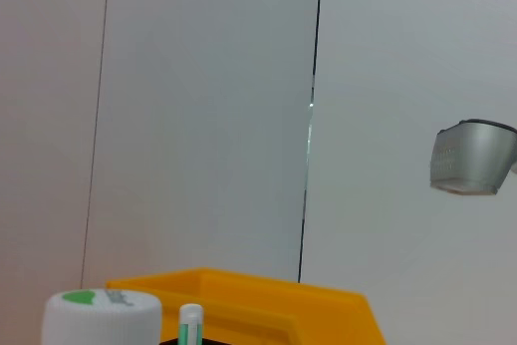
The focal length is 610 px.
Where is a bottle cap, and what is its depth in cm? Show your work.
Pixel: (100, 318)
Opposite edges: (42, 331), (159, 333)
Apparent size = √((159 - 42)² + (333 - 331)²) = 117 px
True size ≈ 3.0 cm
Distance = focal length · true size / apparent size = 610 · 3.0 / 117 = 15.6 cm
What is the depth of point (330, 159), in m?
0.88
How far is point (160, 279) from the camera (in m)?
0.57
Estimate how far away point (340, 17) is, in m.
0.89
